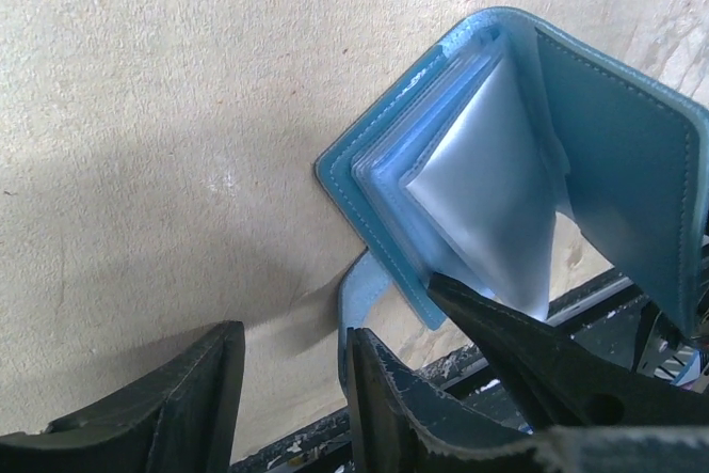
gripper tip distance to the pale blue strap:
0.038 metres.
